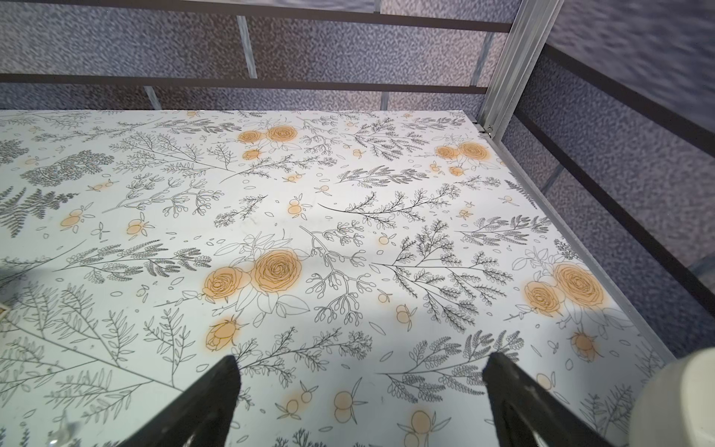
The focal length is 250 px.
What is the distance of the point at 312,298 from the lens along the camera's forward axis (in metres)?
0.19

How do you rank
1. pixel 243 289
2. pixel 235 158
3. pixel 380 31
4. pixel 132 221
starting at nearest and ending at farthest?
pixel 243 289 → pixel 132 221 → pixel 235 158 → pixel 380 31

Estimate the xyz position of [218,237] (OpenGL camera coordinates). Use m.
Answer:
(-0.125, -0.010, -0.220)

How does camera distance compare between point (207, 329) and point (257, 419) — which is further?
point (207, 329)

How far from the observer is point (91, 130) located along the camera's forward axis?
0.31 metres

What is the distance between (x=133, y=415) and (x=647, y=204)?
45.0cm

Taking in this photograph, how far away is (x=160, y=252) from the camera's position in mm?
207

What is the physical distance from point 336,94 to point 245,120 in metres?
0.15

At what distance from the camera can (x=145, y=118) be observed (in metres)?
0.34

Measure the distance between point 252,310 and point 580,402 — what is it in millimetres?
222

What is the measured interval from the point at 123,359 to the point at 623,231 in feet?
1.44

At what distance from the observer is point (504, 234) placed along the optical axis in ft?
0.80

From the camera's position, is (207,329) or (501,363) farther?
(207,329)

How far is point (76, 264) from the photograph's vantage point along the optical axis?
7.72 inches

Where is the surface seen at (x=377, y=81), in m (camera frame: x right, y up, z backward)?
(0.027, 0.221, -0.413)

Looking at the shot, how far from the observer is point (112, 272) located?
0.19m

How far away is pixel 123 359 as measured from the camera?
157mm
